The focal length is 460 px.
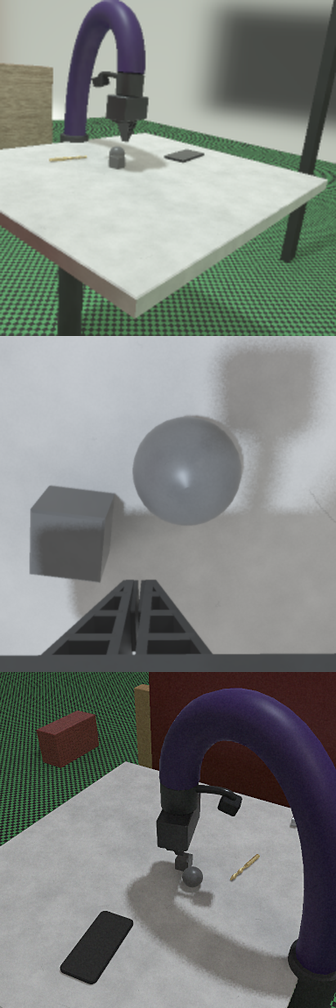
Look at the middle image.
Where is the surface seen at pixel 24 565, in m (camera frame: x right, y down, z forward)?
(-0.070, 0.030, 0.222)

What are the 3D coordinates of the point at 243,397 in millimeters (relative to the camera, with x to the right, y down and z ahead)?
(31, -44, 190)

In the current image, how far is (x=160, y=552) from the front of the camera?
8.58 inches

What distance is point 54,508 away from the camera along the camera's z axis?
0.183m

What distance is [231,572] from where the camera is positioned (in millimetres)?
221

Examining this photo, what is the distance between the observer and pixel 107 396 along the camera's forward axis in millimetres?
191

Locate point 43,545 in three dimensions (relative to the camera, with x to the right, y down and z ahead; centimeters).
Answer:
(-5.1, 1.7, 18.4)

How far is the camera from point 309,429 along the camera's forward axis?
0.194 m

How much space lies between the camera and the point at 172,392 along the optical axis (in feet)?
0.623

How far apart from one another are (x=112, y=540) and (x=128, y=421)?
0.189 ft

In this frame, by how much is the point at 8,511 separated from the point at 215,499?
4.05 inches

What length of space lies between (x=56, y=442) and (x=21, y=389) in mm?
26

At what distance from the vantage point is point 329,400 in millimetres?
190

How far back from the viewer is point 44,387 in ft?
0.625

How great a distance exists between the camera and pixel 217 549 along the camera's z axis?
216mm
